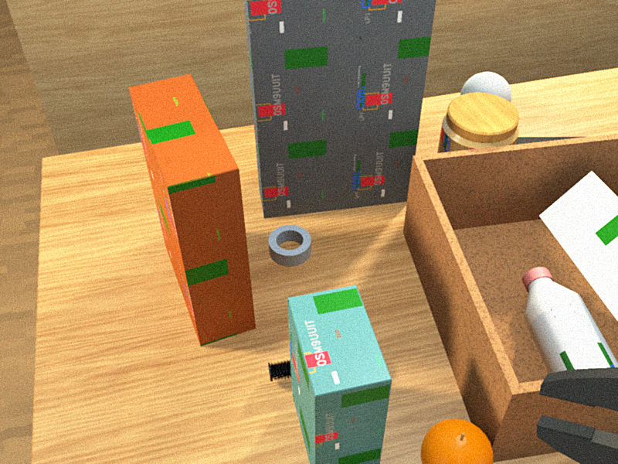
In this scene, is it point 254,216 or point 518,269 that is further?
point 254,216

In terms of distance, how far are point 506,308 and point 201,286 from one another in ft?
1.095

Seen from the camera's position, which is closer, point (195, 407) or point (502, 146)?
point (195, 407)

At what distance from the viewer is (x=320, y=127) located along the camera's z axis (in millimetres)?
763

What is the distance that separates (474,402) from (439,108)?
0.509 m

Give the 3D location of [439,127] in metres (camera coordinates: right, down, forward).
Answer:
(0.188, -0.149, 0.977)

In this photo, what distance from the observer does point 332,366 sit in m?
0.521

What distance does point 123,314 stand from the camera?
74.7 cm

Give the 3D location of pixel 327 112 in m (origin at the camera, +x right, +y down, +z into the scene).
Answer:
(0.021, -0.131, 0.750)

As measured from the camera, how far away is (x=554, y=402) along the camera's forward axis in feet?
1.836

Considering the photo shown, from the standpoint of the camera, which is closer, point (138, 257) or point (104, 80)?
point (138, 257)

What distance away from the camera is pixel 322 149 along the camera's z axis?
786 millimetres

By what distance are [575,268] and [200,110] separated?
1.519 ft

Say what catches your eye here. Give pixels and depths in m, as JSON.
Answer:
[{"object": "box", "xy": [337, 377], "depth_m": 0.513}]

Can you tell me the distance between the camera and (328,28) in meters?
0.677

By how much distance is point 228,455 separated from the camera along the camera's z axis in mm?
632

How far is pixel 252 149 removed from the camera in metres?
0.946

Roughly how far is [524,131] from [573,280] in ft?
0.914
